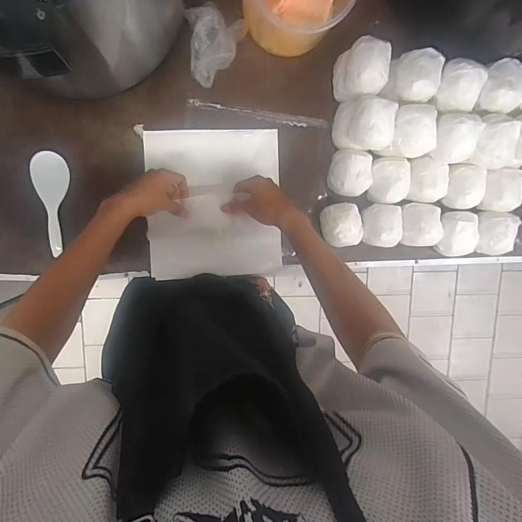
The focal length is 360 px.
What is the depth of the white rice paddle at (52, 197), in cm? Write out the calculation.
Opposite edges: (35, 153), (62, 252)
Real size ≈ 19.0 cm
Apparent size = √((62 - 35)² + (252 - 153)²) = 103 px
Distance = focal length × real size / apparent size = 360 × 19.0 / 103 = 66.4 cm
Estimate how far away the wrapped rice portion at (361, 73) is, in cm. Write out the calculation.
Opposite edges: (362, 36), (362, 96)
Real size ≈ 10.5 cm
Apparent size = 96 - 36 = 60 px
Distance = focal length × real size / apparent size = 360 × 10.5 / 60 = 63.0 cm
